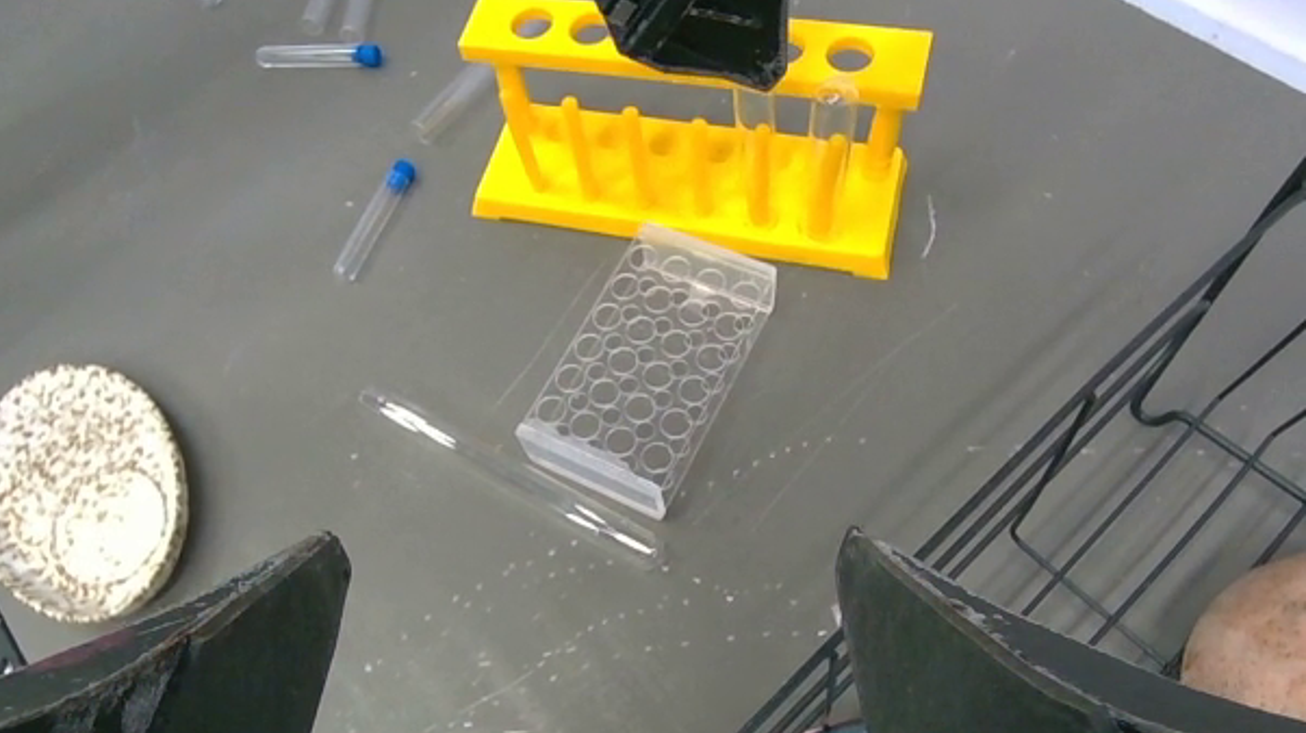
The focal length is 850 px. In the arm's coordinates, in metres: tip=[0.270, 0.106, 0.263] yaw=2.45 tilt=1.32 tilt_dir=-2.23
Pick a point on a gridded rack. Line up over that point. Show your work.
Gridded rack: at (1135, 506)
Spot straight below the gripper: (661, 730)
Gap right in the picture ~ 0.220 m
Gap up in the picture ~ 0.093 m
Picture right, in the arm's axes = (cos(yaw), sin(yaw)) = (cos(2.45), sin(2.45)) = (-0.770, 0.638)
Picture up, in the arm's axes = (-sin(yaw), cos(yaw)) = (-0.638, -0.770)
Move = gap right * picture right + gap up * picture up = 0.220 * (-0.770, 0.638) + 0.093 * (-0.638, -0.770) = (-0.229, 0.069) m
Target = tip + move = (0.270, 0.106) + (-0.229, 0.069) = (0.041, 0.175) m
Distance to move = sqrt((-0.229)**2 + 0.069**2) = 0.239 m
Lined up to begin with (within 0.02 m)? 0.239 >= 0.02, so no
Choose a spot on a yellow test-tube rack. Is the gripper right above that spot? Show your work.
Yellow test-tube rack: at (764, 191)
Spot straight below the gripper: (661, 730)
Gap right in the picture ~ 0.063 m
Gap up in the picture ~ 0.257 m
Picture right, in the arm's axes = (cos(yaw), sin(yaw)) = (cos(2.45), sin(2.45)) = (-0.770, 0.638)
Picture up, in the arm's axes = (-sin(yaw), cos(yaw)) = (-0.638, -0.770)
Move = gap right * picture right + gap up * picture up = 0.063 * (-0.770, 0.638) + 0.257 * (-0.638, -0.770) = (-0.212, -0.158) m
Target = tip + move = (0.270, 0.106) + (-0.212, -0.158) = (0.058, -0.052) m
Distance to move = sqrt((-0.212)**2 + (-0.158)**2) = 0.264 m
Lined up (within 0.02 m)? 0.264 >= 0.02, so no
